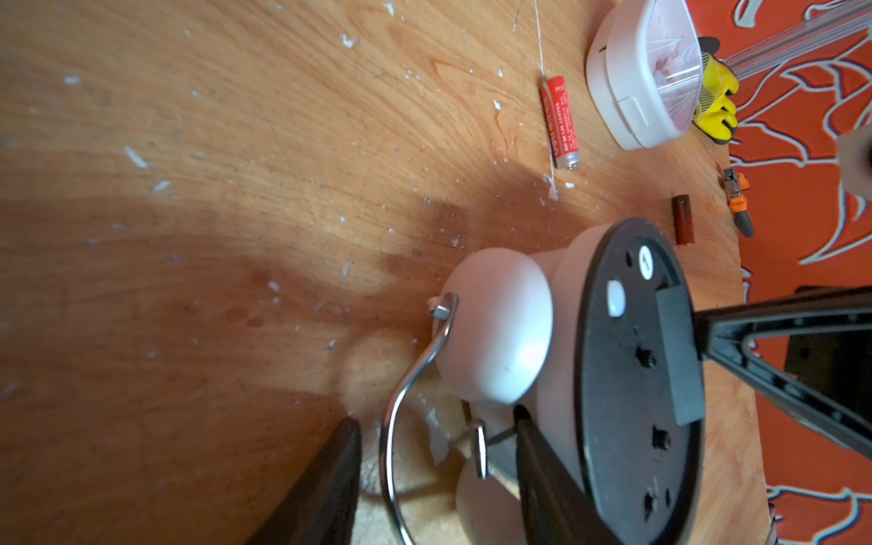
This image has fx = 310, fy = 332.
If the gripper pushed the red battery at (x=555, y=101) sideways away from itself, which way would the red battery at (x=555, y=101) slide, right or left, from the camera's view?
right
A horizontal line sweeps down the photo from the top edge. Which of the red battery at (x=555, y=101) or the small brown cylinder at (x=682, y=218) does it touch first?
the red battery
